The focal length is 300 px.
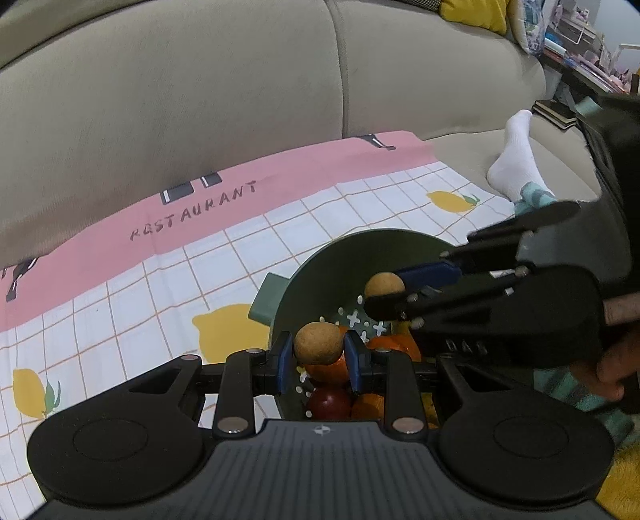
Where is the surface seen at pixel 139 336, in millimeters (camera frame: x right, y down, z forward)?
(-165, 64, 230)

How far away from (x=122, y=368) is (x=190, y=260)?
0.13 metres

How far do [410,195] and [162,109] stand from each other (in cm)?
35.7

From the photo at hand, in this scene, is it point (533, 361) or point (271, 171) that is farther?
point (271, 171)

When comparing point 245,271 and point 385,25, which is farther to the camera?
point 385,25

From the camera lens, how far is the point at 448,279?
0.19 metres

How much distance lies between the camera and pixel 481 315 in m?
0.11

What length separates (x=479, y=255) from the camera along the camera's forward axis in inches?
6.74

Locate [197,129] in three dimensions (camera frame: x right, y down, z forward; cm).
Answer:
(-16.6, -18.3, 34.6)

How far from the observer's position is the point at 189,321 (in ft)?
0.81

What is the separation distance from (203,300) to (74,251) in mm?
206

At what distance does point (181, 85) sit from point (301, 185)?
8.43 inches

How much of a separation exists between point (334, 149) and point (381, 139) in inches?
3.77

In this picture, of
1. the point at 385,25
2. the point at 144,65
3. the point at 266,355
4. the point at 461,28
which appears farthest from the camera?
the point at 461,28

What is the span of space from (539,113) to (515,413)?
3.813ft

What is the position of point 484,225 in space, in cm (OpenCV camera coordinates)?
(21.8, -5.4, 35.6)

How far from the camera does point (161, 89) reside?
0.29 meters

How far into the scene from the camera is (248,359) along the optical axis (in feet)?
0.32

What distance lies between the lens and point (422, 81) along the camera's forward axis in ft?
1.59

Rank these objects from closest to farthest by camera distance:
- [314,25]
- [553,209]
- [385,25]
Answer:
[553,209], [314,25], [385,25]

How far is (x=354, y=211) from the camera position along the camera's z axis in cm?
35.3

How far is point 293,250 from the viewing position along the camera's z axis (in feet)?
1.01

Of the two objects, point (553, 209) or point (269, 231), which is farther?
point (269, 231)
